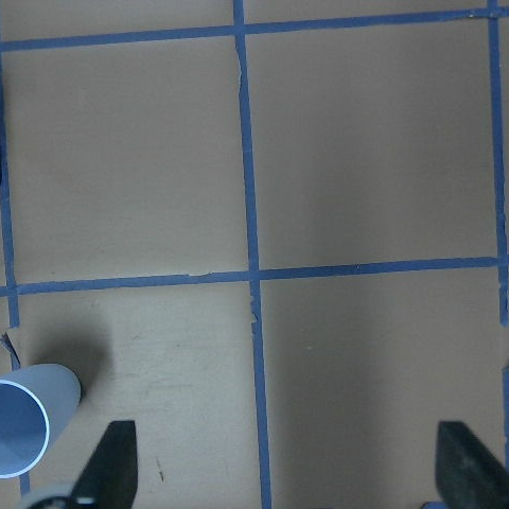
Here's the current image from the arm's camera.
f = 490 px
forward reach from the fingertips to the cup @ (10, 418) (cm) = 28.3
the cup @ (10, 418) L/R of the jaws = left
